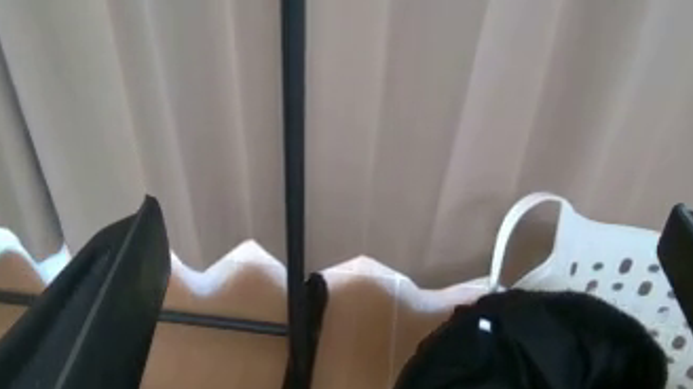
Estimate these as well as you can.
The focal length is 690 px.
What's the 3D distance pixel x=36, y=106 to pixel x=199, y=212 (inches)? The estimated distance from pixel x=199, y=212 to pixel x=36, y=106 is 10.5 in.
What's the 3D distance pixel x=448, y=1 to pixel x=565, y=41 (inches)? The estimated distance from pixel x=565, y=41 to pixel x=448, y=1 is 6.3 in.
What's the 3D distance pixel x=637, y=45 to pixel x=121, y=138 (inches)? The estimated distance from pixel x=121, y=138 to pixel x=637, y=45 is 28.2 in.
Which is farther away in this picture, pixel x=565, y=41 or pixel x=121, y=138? Between pixel x=565, y=41 and pixel x=121, y=138, the one lying at greater depth is pixel x=121, y=138.
